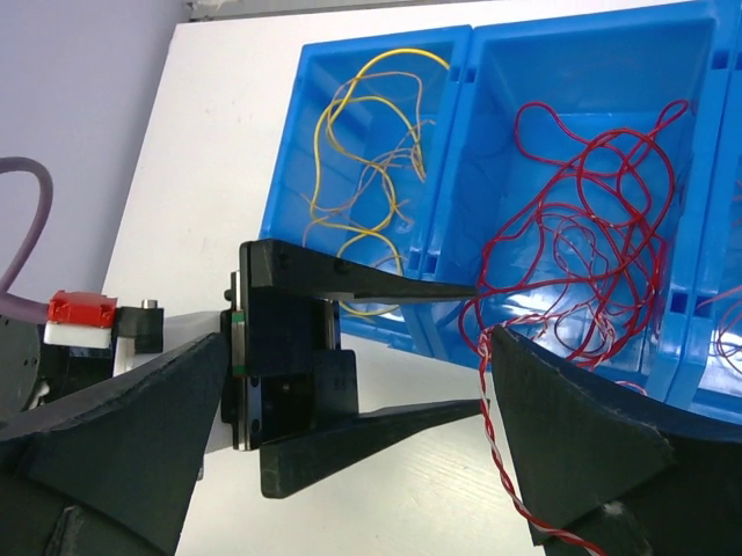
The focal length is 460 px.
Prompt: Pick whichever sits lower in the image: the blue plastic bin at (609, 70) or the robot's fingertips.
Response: the robot's fingertips

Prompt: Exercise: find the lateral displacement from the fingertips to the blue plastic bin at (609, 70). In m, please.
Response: 0.169 right

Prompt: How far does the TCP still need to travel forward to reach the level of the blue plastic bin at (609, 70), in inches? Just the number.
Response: 9.1

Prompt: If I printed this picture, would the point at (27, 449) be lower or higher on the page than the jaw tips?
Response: lower

